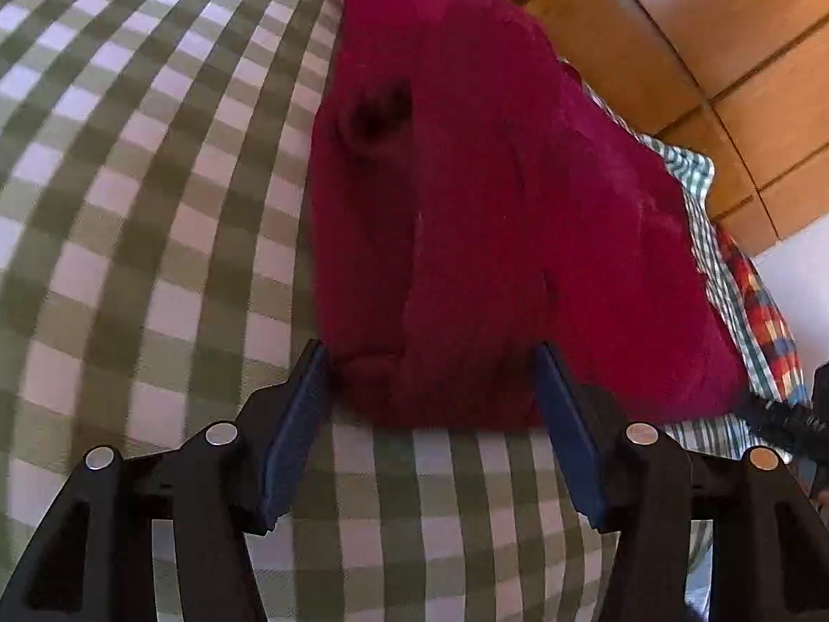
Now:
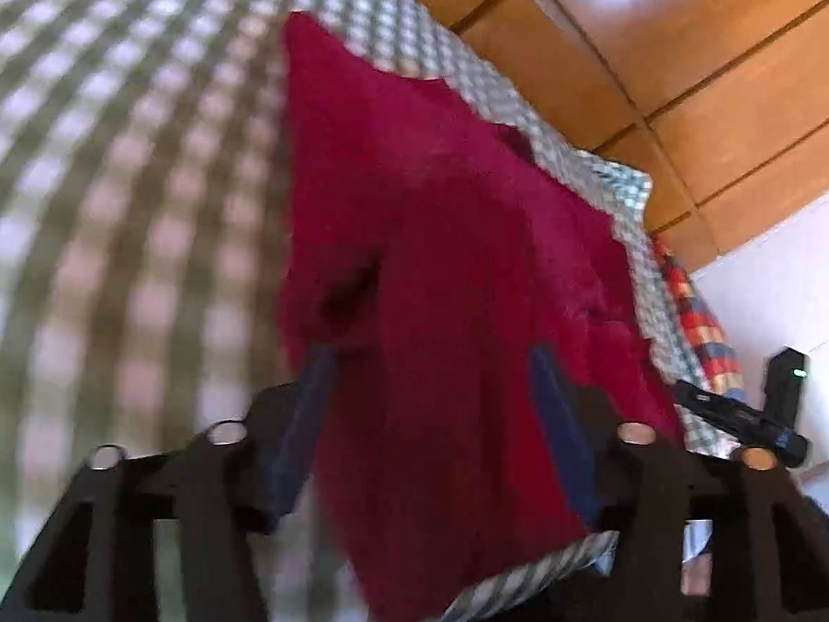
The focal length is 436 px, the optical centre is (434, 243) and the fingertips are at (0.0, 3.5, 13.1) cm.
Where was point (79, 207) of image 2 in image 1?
[80, 202]
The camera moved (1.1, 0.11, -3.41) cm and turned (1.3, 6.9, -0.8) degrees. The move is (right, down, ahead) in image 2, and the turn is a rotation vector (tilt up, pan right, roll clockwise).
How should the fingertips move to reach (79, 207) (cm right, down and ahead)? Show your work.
Match in image 1: (80, 202)
Lens distortion: noticeable, but triangulation still works here
With the camera's turn undone = (80, 202) rotated by (-1.3, -6.9, 0.8) degrees = (-15, 202)
Disparity in x = -15 − 79 = -94 px
Pixels from centre = -15 − 434 = -449 px
Depth = (focal length × move right − pixels from centre × move ahead) ÷ disparity = (436 × 1.1 − (-449) × (-3.41)) ÷ (-94) = (479.6 − 1531.09) ÷ (-94) = -1051.49 ÷ (-94) = 11.2 cm
Right of the camera ≈ -12.2 cm
Down from the camera ≈ -1.2 cm
From the fingertips = (right, down, depth) − fingertips = (-12.2, -1.2, 11.2) − (0.0, 3.5, 13.1) = (-12.2, -4.7, -1.9) cm
Between the fingers? no
